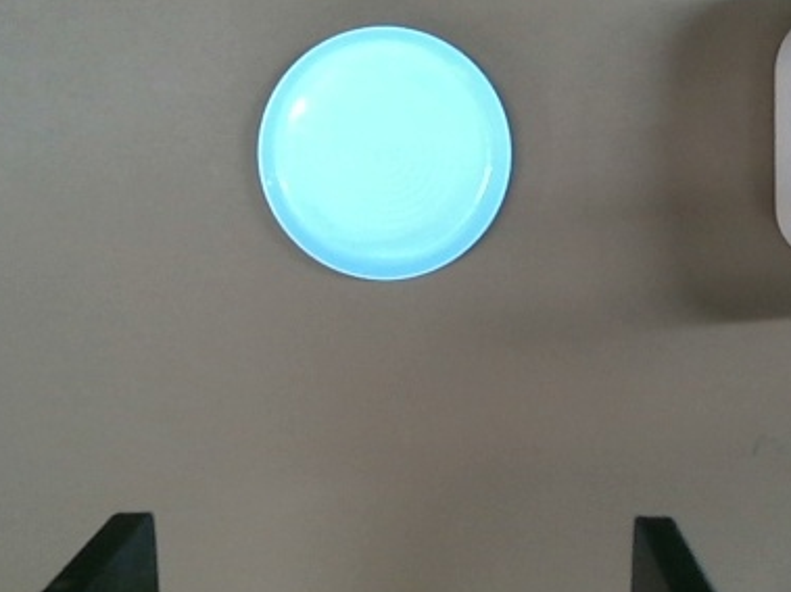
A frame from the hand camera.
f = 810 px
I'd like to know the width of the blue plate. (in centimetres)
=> 18.5 cm
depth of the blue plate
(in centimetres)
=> 60.7 cm
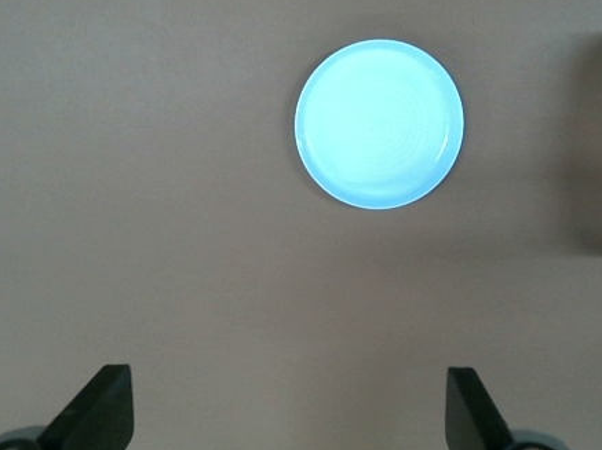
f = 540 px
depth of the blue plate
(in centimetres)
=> 59.8 cm
